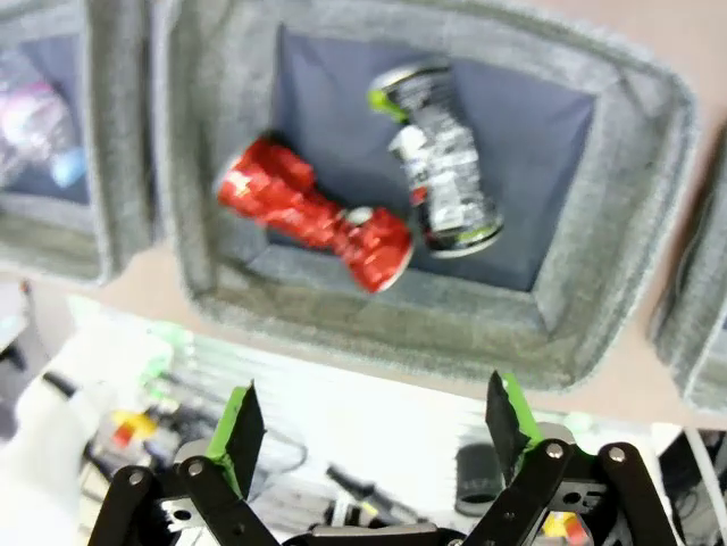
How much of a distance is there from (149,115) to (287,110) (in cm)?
10.5

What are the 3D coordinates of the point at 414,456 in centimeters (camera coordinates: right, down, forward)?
(8.7, 28.9, 65.4)

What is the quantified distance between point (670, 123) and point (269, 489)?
882 mm

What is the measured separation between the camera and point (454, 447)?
630mm

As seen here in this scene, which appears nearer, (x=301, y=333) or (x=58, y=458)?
(x=301, y=333)

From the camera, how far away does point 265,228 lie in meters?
0.304

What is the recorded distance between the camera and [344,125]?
0.257 meters

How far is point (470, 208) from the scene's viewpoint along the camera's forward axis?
0.786 ft

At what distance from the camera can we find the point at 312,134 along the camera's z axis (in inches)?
10.35

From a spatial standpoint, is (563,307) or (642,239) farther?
(563,307)

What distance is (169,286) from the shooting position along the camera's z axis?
1.190 ft

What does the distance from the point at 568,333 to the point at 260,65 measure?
0.282 metres

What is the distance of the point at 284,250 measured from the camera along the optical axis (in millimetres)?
314

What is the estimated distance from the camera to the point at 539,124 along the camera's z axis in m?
0.236

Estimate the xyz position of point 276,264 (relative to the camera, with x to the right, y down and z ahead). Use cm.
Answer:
(-6.6, -1.5, 31.9)

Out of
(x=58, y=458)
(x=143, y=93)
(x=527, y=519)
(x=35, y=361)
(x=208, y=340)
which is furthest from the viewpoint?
(x=35, y=361)

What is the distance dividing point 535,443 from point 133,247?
0.289 m

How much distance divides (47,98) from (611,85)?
0.413 m

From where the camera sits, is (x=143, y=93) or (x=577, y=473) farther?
(x=143, y=93)

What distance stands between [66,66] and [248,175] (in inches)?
8.56

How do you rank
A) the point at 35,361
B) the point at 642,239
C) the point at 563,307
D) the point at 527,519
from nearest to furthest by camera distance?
1. the point at 527,519
2. the point at 642,239
3. the point at 563,307
4. the point at 35,361

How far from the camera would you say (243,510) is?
0.081 meters

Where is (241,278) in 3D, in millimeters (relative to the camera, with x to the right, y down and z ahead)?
(-92, -4, 309)
